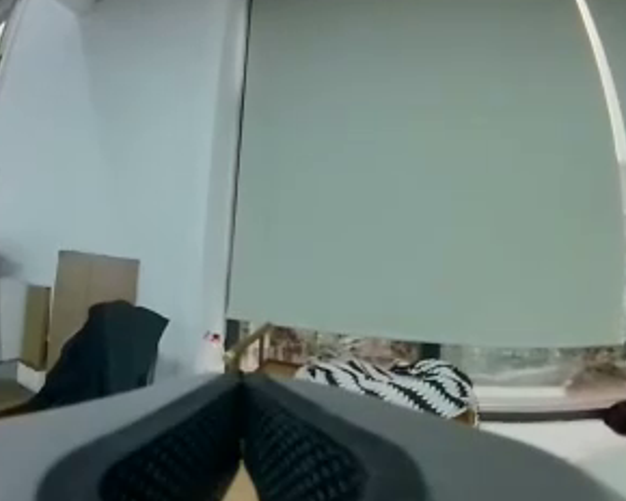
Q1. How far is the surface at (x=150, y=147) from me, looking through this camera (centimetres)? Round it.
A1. 135 centimetres

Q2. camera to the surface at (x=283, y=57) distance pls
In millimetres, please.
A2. 1421 millimetres

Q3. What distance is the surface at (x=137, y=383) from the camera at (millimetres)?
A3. 847 millimetres

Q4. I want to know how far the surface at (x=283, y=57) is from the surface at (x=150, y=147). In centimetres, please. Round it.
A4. 80 centimetres

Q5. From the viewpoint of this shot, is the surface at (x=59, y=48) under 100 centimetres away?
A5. No

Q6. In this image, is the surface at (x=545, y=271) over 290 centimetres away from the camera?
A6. No

